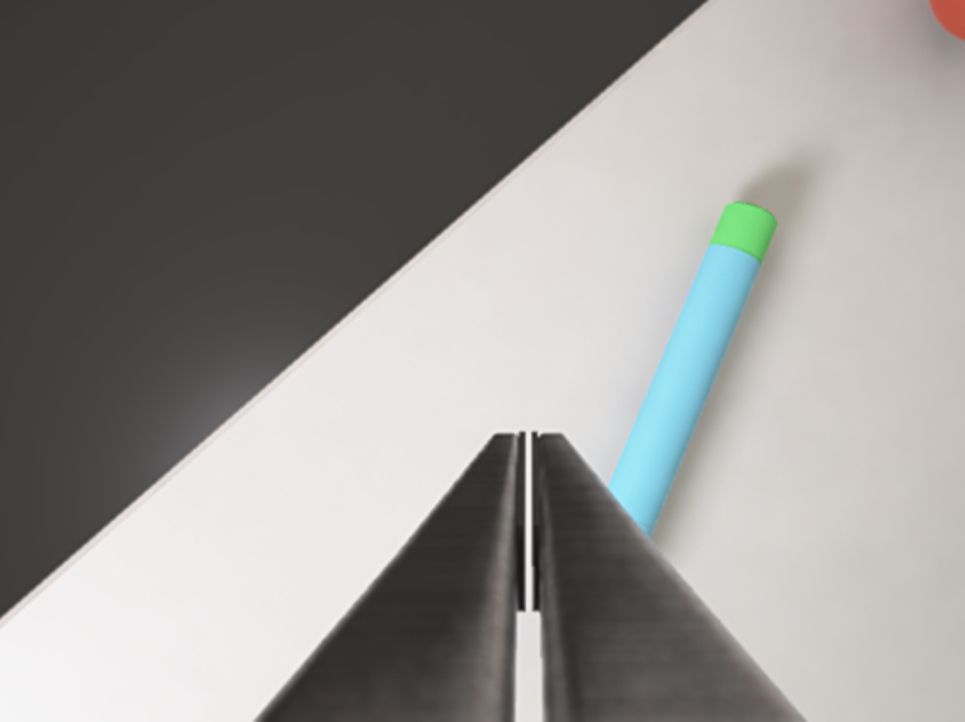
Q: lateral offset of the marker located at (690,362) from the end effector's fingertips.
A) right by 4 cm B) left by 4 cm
A
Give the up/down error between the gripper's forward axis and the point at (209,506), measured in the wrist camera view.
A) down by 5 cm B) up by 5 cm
A
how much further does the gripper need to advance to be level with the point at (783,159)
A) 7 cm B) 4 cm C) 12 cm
C
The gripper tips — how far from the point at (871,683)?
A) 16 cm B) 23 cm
A
